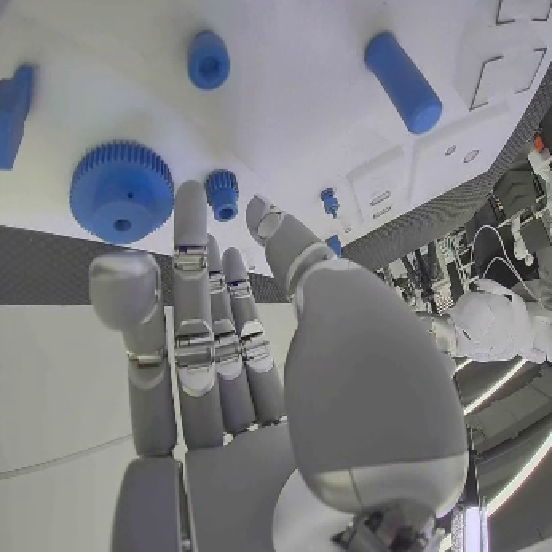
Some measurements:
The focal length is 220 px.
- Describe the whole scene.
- A grey robotic hand with jointed fingers reaches towards a white board holding several blue plastic parts, including gears and cylindrical pieces. On the right, the background shows white robotic equipment, cables and curved bright strips of light.
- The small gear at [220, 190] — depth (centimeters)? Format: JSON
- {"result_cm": 12.9}
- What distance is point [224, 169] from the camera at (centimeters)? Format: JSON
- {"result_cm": 13.1}
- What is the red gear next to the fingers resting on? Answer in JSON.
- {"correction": "the gears are blue, not red", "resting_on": "a white surface"}
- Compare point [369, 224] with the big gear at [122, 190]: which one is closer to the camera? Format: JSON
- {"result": "big gear at [122, 190]"}
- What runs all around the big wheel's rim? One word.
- Teeth
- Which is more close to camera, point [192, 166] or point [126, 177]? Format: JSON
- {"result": "point [126, 177]"}
